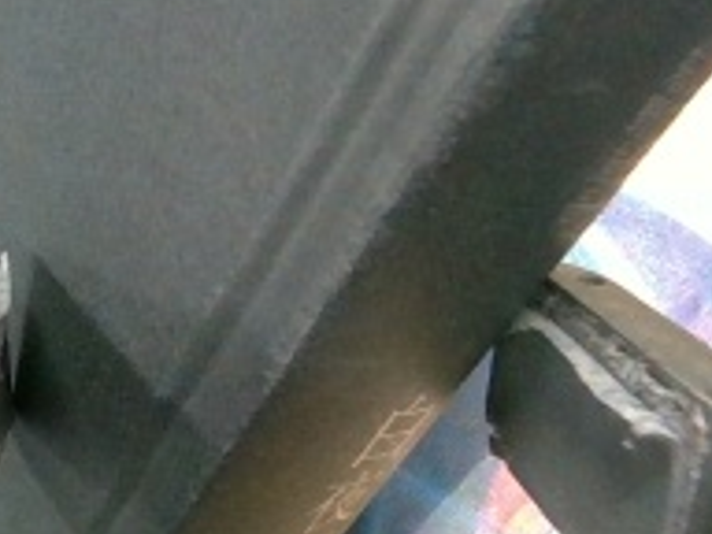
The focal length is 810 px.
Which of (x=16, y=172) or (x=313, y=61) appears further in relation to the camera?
(x=16, y=172)

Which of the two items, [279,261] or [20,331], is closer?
[279,261]

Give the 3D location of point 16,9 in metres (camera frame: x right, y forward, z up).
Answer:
(-0.038, 0.085, 0.029)

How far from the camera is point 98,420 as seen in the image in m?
0.077

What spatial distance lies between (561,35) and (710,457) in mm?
36

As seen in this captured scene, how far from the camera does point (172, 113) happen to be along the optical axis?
2.74 inches

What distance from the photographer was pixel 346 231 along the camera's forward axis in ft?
0.196

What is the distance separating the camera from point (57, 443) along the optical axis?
0.081 meters

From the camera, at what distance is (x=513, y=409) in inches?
3.50

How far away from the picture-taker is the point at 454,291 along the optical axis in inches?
2.61

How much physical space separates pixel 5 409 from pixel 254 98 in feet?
0.145

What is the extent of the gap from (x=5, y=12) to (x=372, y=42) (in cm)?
5.2

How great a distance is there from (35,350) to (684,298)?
0.156 m

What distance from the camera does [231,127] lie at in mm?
65

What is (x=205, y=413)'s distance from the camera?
69 millimetres

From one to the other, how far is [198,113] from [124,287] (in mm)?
19

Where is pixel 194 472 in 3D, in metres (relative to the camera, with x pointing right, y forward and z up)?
(-0.014, 0.070, -0.018)

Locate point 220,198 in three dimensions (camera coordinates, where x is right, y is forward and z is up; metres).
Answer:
(-0.011, 0.066, 0.006)

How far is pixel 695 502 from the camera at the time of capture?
0.070m
